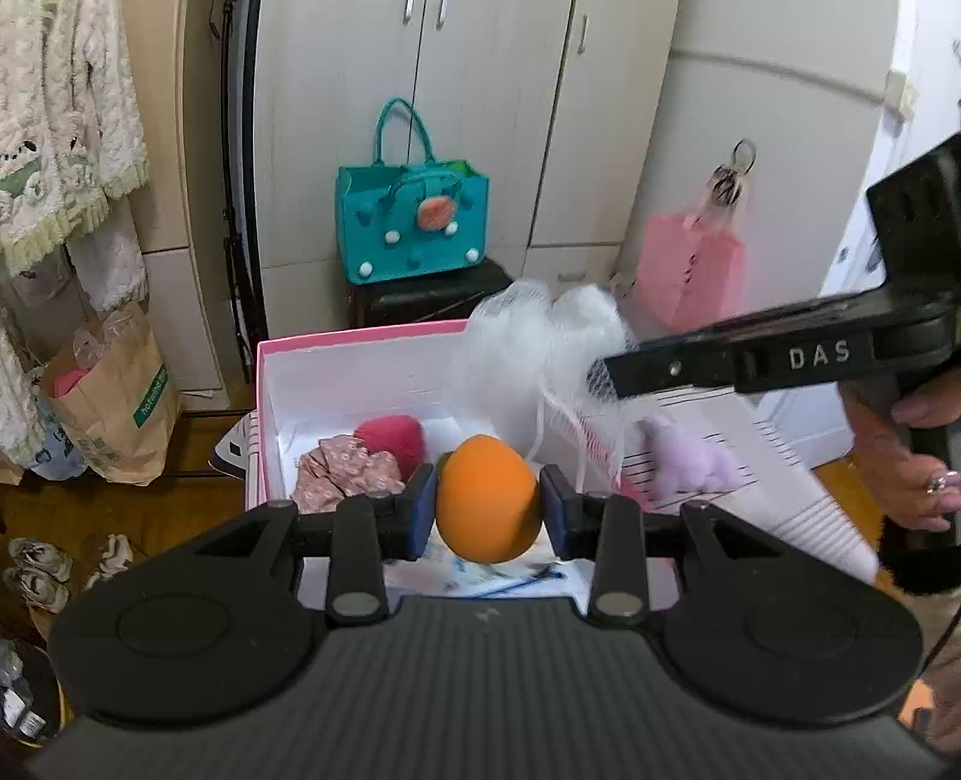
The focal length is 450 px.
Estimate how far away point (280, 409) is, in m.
0.34
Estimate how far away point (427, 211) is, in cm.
78.9
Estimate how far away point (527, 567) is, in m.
0.27
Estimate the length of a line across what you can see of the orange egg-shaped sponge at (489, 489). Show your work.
Physical size: about 4.4 cm
Endpoints: (485, 565), (492, 436)
Size in the image = sqrt((492 - 485)^2 + (565 - 436)^2) = 129 px
